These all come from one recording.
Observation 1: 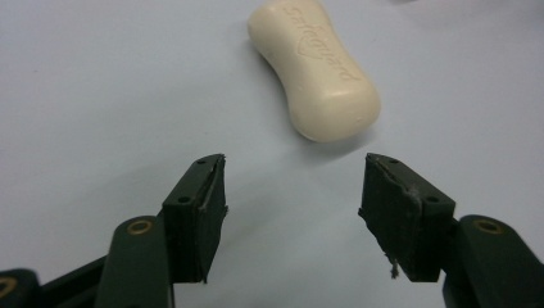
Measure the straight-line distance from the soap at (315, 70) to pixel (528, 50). Roughly 207 millimetres
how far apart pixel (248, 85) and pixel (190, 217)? Roughly 114 millimetres
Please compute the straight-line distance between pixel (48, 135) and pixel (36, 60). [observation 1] Roughly 47 millimetres
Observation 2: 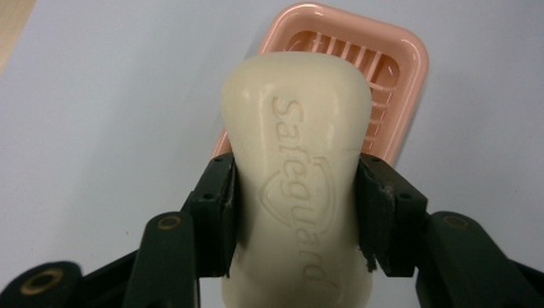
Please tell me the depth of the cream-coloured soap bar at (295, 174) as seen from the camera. Roughly 82 millimetres
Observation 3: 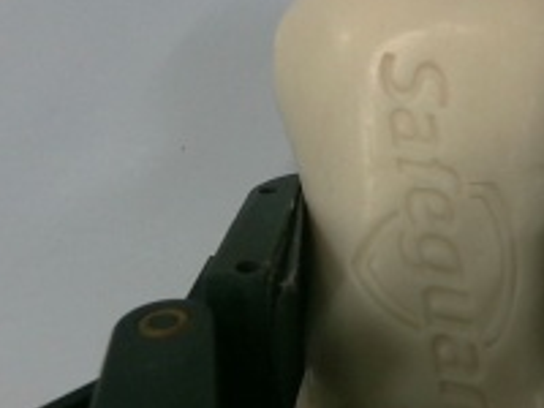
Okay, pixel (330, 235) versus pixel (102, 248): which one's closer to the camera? Pixel (330, 235)
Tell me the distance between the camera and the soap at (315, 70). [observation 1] Roughly 147 millimetres
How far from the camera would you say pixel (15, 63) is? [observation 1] Roughly 147 millimetres
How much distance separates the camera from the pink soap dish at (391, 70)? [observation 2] Roughly 157 millimetres
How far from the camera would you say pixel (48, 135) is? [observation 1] Roughly 137 millimetres
